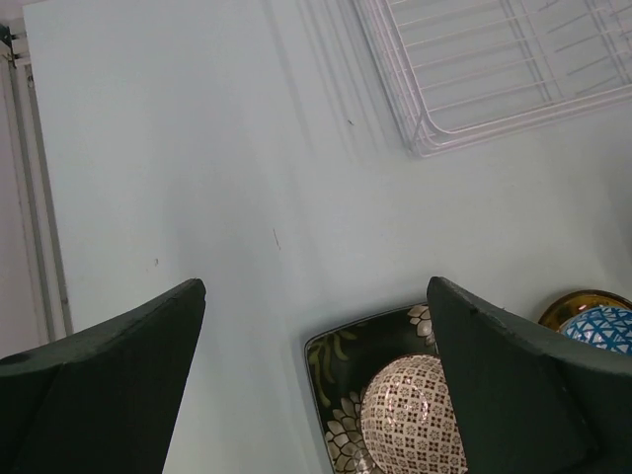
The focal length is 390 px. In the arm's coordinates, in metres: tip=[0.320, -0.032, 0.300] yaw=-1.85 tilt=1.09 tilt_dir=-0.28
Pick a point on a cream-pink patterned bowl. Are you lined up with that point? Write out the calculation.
Cream-pink patterned bowl: pixel (411, 436)
Where the gripper would land if lowered straight down: (317, 309)
Offset right in the image ≈ 0.082 m
Offset up in the image ≈ -0.114 m
Image right, in the arm's axes = (cos(yaw), sin(yaw)) = (cos(-1.85), sin(-1.85)) = (-0.276, -0.961)
Image up, in the arm's axes = (-sin(yaw), cos(yaw)) = (0.961, -0.276)
Move = offset right * image right + offset up * image up = 0.082 * (-0.276, -0.961) + (-0.114) * (0.961, -0.276) = (-0.132, -0.047) m
Target = tip + move = (0.320, -0.032) + (-0.132, -0.047) = (0.188, -0.079) m
Distance to move = sqrt((-0.132)^2 + (-0.047)^2) = 0.140 m
Lined up (within 0.02 m)? 0.140 >= 0.02, so no
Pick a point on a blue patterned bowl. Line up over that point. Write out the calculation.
Blue patterned bowl: pixel (604, 326)
Where the gripper would land if lowered straight down: (317, 309)
Offset right in the image ≈ 0.279 m
Offset up in the image ≈ -0.021 m
Image right, in the arm's axes = (cos(yaw), sin(yaw)) = (cos(-1.85), sin(-1.85)) = (-0.276, -0.961)
Image up, in the arm's axes = (-sin(yaw), cos(yaw)) = (0.961, -0.276)
Move = offset right * image right + offset up * image up = 0.279 * (-0.276, -0.961) + (-0.021) * (0.961, -0.276) = (-0.097, -0.262) m
Target = tip + move = (0.320, -0.032) + (-0.097, -0.262) = (0.223, -0.294) m
Distance to move = sqrt((-0.097)^2 + (-0.262)^2) = 0.279 m
Lined up before the move (within 0.02 m)? 0.279 >= 0.02, so no
